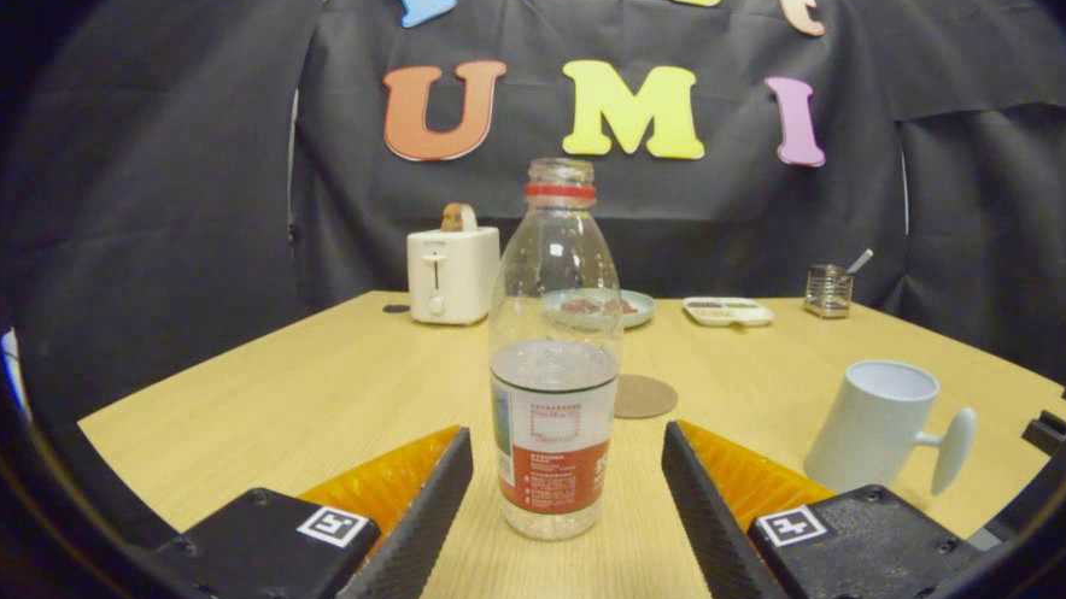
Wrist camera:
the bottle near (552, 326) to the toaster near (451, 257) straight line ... 472 mm
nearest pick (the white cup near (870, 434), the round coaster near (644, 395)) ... the white cup
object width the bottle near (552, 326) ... 56 mm
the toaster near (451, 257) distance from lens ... 594 mm
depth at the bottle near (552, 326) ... 161 mm
